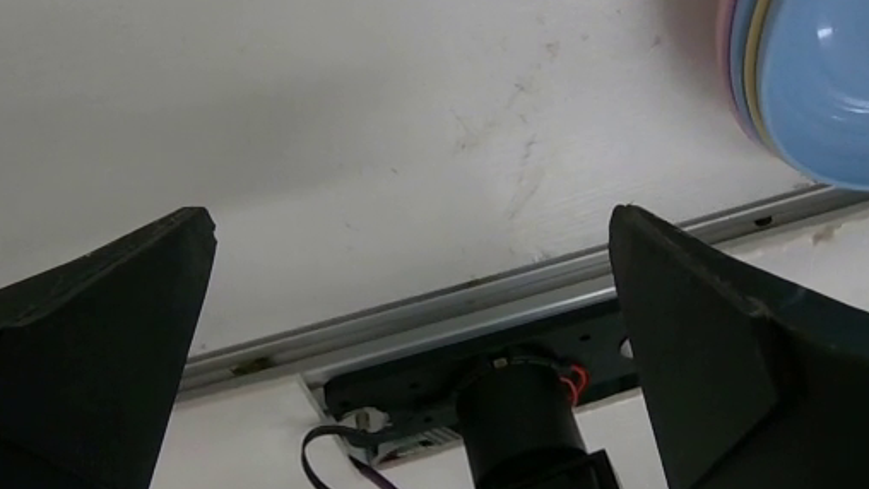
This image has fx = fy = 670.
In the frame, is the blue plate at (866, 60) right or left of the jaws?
Right.
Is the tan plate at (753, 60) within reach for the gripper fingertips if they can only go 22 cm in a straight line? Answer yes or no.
Yes.
